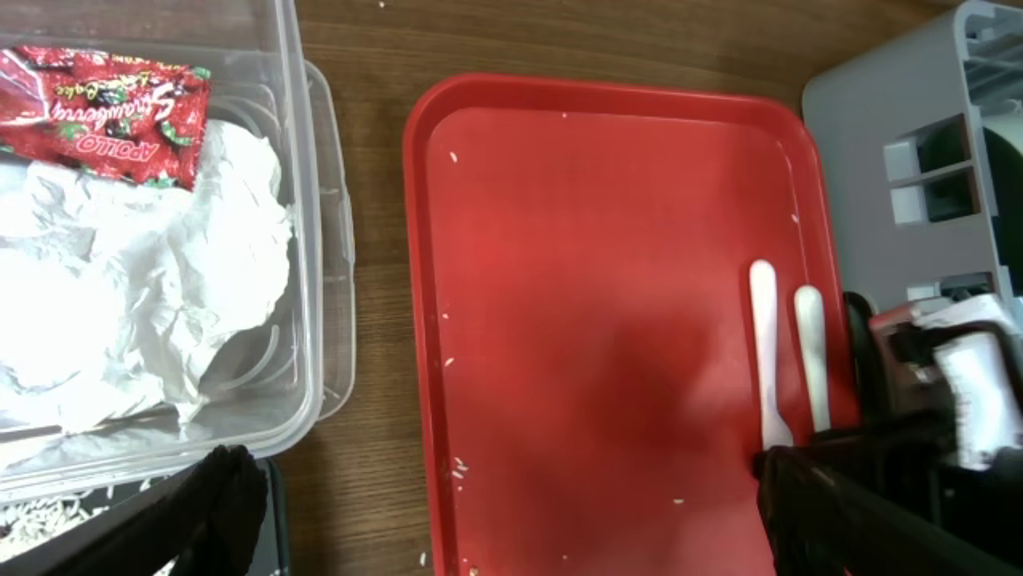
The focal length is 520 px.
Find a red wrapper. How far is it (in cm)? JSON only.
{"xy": [104, 112], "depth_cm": 22.3}
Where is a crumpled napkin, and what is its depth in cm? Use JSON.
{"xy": [146, 272], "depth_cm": 20.5}
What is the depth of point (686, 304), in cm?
33.6
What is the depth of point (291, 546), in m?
0.251
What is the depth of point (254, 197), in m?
0.243
